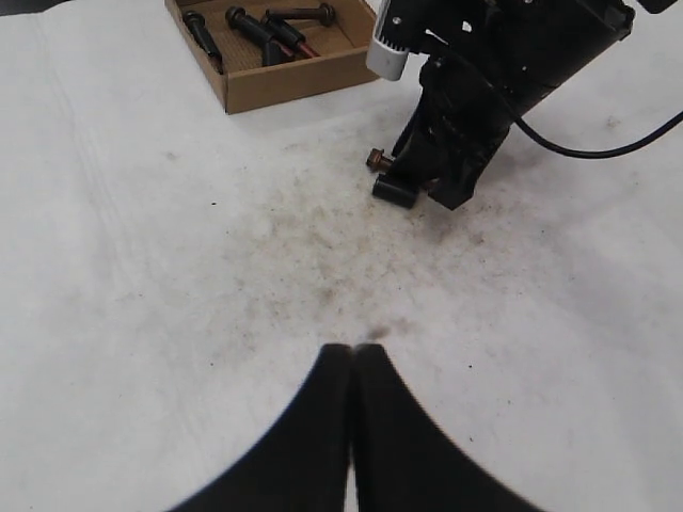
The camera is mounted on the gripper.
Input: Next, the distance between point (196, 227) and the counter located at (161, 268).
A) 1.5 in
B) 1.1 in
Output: A
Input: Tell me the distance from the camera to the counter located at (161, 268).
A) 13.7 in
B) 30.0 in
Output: A
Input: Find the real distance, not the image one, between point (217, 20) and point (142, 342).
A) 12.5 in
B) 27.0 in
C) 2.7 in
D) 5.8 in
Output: A
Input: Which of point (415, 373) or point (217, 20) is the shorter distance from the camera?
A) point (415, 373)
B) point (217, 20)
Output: A
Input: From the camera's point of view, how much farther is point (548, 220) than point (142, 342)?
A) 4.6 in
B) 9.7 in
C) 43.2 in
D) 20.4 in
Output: A
